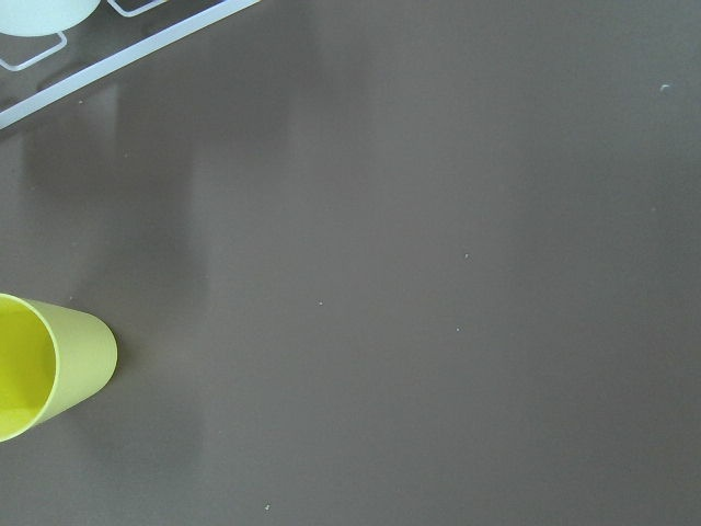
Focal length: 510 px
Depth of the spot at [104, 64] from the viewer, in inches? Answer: I'd say 13.8 in.
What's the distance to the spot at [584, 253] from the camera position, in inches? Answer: I'd estimate 13.0 in.
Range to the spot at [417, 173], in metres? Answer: 0.341 m from the camera.
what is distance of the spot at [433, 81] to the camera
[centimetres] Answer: I'd estimate 34.7 cm.
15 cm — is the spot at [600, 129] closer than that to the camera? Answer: No
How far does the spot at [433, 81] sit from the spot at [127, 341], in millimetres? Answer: Best guess: 269 mm.
